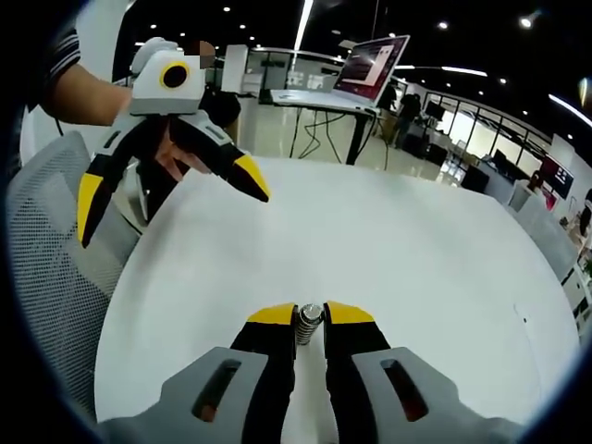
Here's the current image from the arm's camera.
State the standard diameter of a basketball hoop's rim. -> 18 inches (about 46 cm)
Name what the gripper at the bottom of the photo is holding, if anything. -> A small metal spring
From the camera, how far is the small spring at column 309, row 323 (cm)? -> The depth is 10.8cm.
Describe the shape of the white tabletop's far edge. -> Rounded, curving outward
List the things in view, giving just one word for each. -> table, gripper, spring, chair, laptop, arm, lights, cables
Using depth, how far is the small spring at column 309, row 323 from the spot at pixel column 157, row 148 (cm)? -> Estimated: 22.3cm.
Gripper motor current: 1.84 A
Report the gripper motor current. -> The gripper motor current is 1.84 A.
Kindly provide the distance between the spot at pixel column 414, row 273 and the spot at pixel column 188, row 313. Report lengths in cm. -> About 25.7cm apart.
